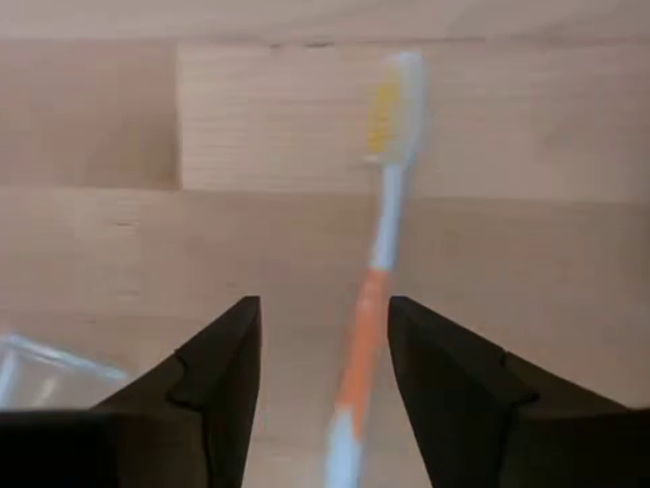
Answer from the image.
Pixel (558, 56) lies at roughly 0.132 m from the camera.
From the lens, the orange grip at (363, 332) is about 0.154 m away.
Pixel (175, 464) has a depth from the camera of 0.045 m.
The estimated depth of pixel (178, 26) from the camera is 0.130 m.
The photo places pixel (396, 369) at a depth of 0.103 m.
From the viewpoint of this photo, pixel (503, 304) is 0.152 m away.
